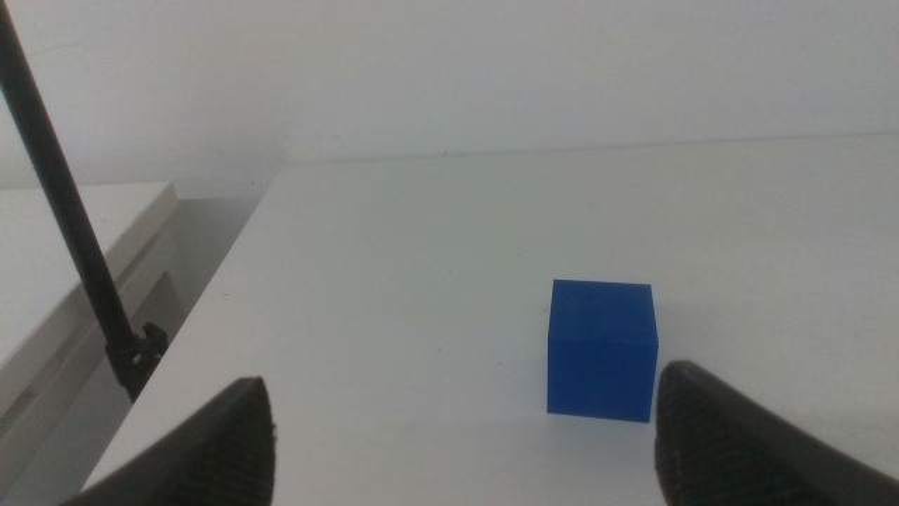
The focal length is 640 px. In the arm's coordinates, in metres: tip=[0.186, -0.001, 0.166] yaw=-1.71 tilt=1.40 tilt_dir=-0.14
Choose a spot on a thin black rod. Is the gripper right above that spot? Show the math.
Thin black rod: at (63, 183)
Going straight down, the gripper lands: below the picture
Offset right in the picture ≈ -0.254 m
Offset up in the picture ≈ 0.291 m
Picture right, in the arm's axes = (cos(yaw), sin(yaw)) = (cos(-1.71), sin(-1.71)) = (-0.139, -0.990)
Picture up, in the arm's axes = (-sin(yaw), cos(yaw)) = (0.990, -0.139)
Move = offset right · picture right + offset up · picture up = -0.254 · (-0.139, -0.990) + 0.291 · (0.990, -0.139) = (0.323, 0.211) m
Goal = tip + move = (0.186, -0.001) + (0.323, 0.211) = (0.509, 0.210) m
Distance to move = √(0.323² + 0.211²) = 0.386 m
Lined up (within 0.02 m)? 0.386 ≥ 0.02, so no
